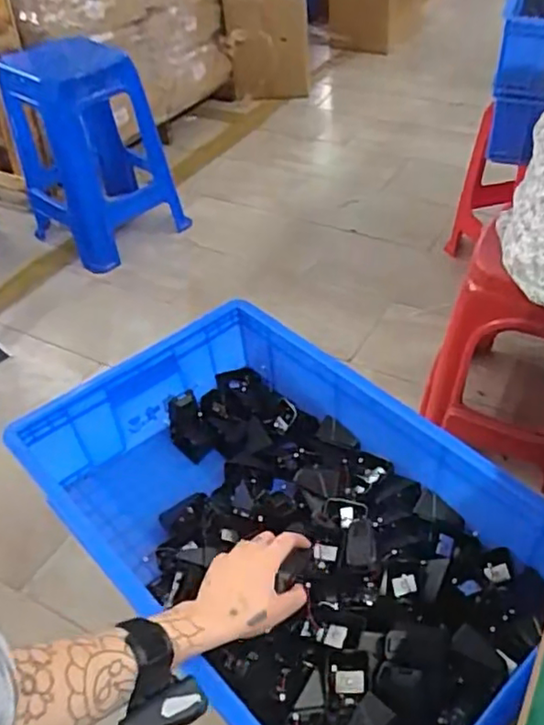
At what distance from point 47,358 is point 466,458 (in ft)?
4.428

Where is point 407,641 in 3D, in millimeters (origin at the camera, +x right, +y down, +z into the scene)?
(141, 292, 616)

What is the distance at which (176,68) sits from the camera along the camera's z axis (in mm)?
2690

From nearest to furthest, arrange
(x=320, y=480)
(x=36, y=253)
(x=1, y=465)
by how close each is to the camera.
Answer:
(x=320, y=480)
(x=1, y=465)
(x=36, y=253)

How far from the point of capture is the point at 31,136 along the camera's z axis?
2.065 metres

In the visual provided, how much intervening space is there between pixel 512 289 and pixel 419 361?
0.580 m

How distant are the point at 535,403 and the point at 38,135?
5.471 ft

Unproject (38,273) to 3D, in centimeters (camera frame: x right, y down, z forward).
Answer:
(-77.4, -29.0, 216.4)

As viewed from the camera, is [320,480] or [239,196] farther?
[239,196]

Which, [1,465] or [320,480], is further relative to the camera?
[1,465]

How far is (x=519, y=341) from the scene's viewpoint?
5.359 ft

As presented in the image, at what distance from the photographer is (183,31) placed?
8.516 ft

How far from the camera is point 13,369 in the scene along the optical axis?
1749mm

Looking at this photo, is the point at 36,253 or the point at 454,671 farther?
the point at 36,253

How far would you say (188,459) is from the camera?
36.59 inches

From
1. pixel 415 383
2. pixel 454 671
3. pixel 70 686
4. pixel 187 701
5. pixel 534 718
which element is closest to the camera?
pixel 534 718

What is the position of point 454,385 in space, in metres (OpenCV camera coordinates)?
(0.395, 0.051, 1.304)

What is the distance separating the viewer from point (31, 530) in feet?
4.427

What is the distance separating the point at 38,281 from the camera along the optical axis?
2128 millimetres

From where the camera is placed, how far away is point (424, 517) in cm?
77.1

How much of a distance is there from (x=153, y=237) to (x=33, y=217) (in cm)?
47.1

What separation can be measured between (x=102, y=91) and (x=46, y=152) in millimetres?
262

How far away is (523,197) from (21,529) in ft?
3.967
